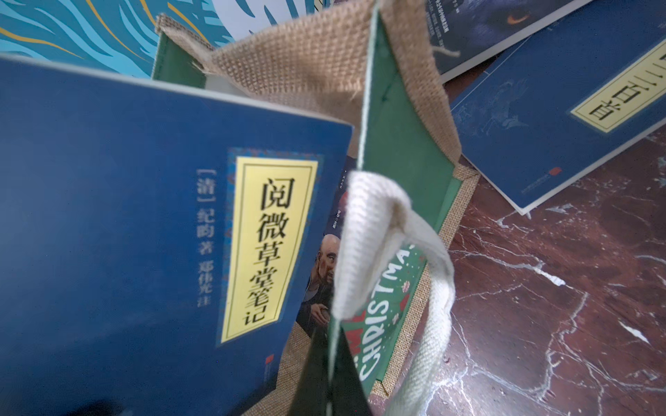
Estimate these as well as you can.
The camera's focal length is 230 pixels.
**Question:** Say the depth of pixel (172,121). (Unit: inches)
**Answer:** Estimated at 2.4 in.

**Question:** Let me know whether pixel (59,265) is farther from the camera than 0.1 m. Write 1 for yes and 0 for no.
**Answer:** 0

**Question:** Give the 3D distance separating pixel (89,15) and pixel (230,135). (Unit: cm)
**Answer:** roughly 37.5 cm

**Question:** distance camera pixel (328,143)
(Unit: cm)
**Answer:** It's 9.0 cm away.

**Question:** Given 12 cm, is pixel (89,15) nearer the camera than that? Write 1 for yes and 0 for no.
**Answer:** 0

